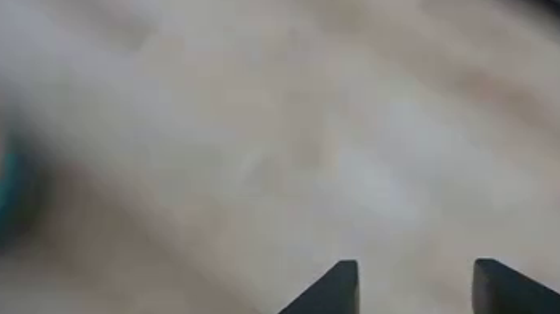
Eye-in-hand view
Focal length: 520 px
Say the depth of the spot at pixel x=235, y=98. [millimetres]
Maybe 448 mm.

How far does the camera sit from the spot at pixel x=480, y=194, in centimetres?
Approximately 38.5 cm.

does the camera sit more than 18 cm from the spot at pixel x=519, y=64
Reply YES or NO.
YES

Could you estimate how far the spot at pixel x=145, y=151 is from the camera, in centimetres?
Roughly 44.8 cm from the viewpoint.

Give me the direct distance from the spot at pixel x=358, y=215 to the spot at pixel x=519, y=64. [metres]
The distance is about 0.184 m.

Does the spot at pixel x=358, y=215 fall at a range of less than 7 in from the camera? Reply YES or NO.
NO

